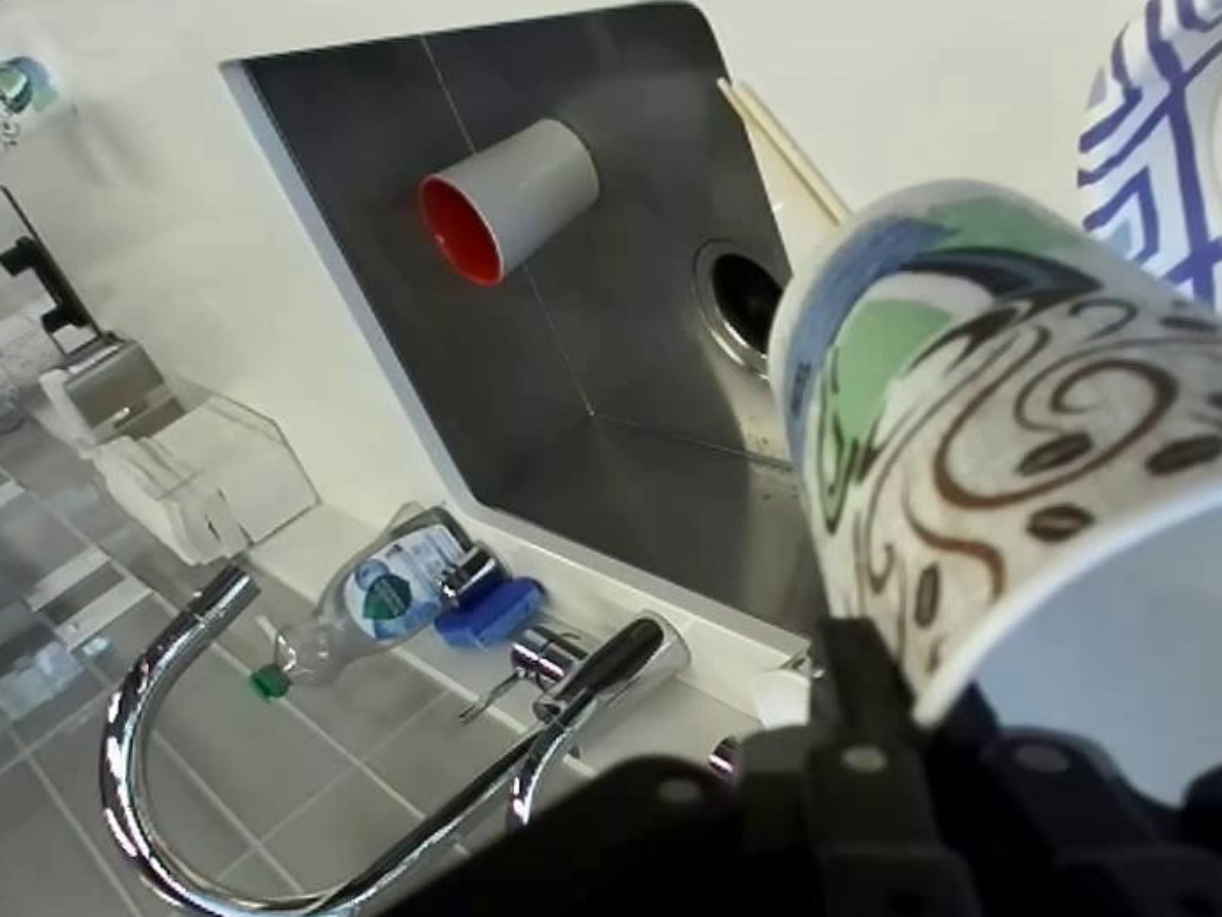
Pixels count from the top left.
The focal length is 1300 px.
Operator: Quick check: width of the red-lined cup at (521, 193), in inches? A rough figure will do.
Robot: Approximately 3 in.
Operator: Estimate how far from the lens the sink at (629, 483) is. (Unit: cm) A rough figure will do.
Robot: 115 cm.
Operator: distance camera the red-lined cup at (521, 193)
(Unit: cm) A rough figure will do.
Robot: The red-lined cup at (521, 193) sits about 95 cm away.
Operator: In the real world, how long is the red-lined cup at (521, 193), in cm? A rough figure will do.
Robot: 13 cm, roughly.
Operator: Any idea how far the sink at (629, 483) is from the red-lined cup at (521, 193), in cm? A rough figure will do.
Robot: Around 29 cm.
